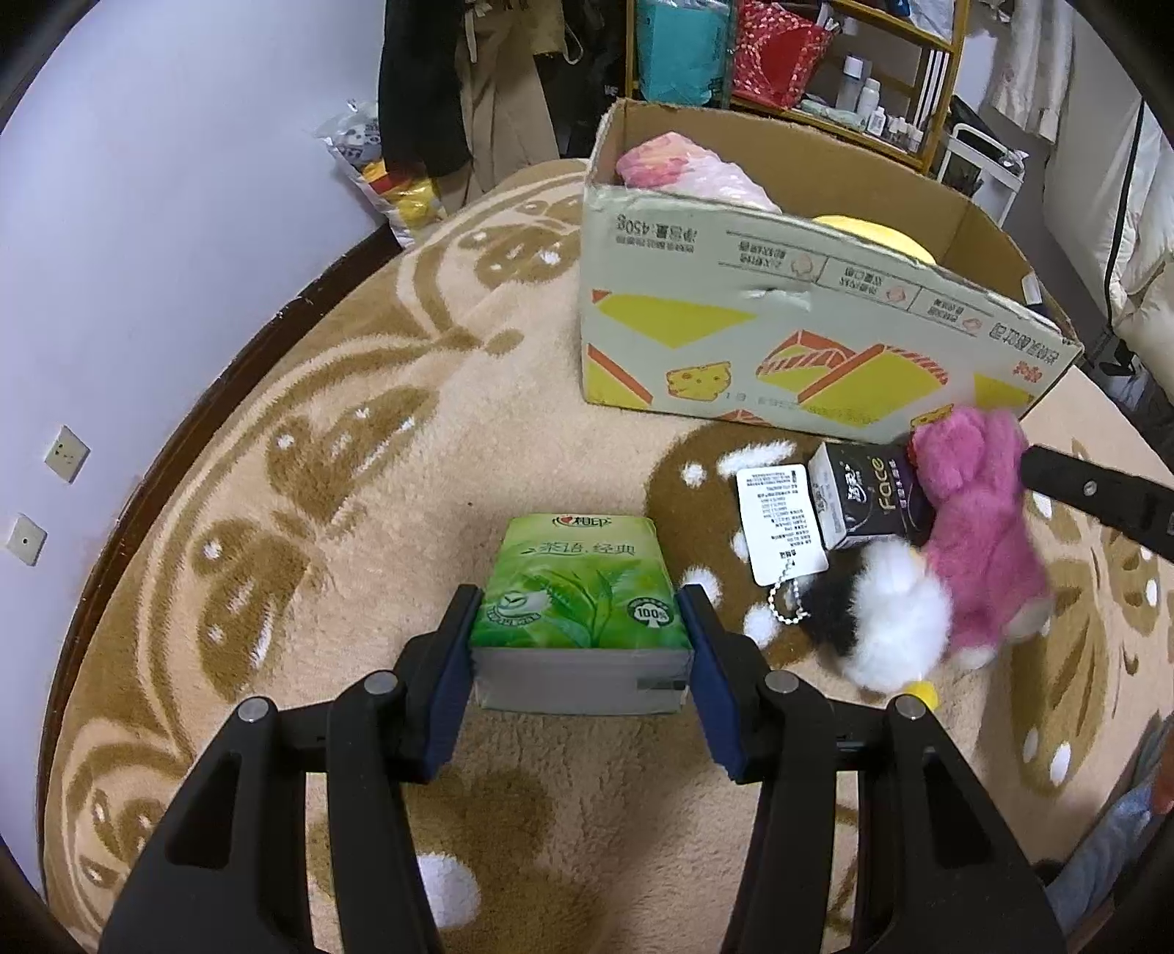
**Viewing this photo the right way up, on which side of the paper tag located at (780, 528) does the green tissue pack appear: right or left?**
left

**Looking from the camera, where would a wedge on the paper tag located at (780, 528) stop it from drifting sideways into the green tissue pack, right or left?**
left

